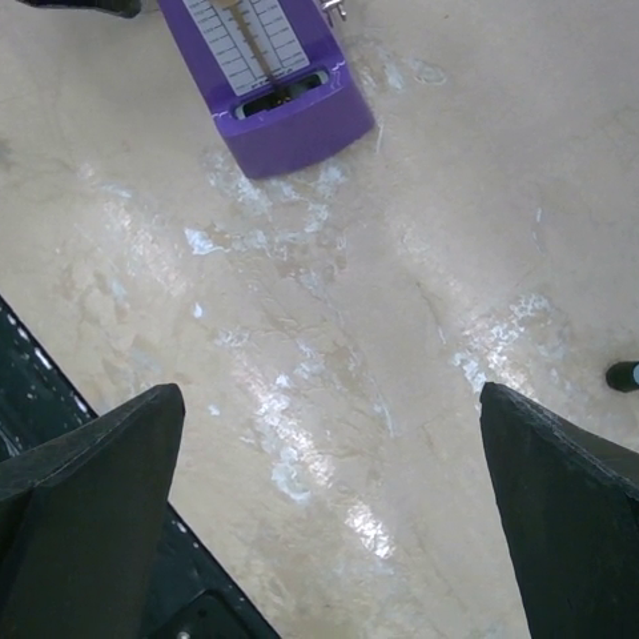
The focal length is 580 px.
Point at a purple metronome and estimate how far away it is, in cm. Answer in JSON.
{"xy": [258, 45], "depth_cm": 27.6}
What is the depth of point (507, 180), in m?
0.373
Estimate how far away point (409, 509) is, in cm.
39.6
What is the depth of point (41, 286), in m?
0.416
